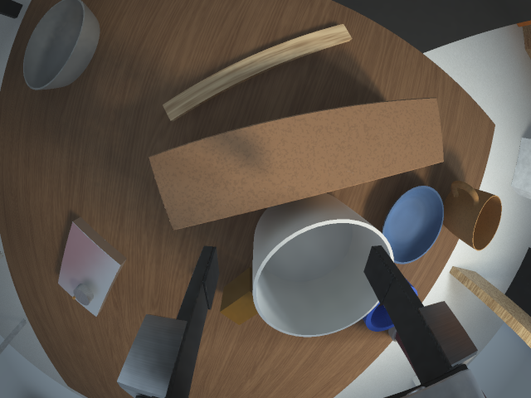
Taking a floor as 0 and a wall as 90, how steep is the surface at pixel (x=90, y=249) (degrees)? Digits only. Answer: 0
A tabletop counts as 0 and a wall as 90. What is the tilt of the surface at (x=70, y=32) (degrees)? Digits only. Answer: 0
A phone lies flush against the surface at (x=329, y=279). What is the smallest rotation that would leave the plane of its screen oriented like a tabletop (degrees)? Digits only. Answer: 88
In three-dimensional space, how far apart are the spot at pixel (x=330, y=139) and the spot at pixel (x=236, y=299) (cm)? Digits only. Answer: 19.6
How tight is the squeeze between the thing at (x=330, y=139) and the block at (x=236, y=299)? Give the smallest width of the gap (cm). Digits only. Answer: 10.2
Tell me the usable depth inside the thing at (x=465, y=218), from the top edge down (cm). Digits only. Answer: 7.1
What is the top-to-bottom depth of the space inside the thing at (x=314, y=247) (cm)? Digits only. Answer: 9.4
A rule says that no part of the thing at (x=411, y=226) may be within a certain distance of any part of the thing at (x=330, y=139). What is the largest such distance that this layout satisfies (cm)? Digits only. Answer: 4.3
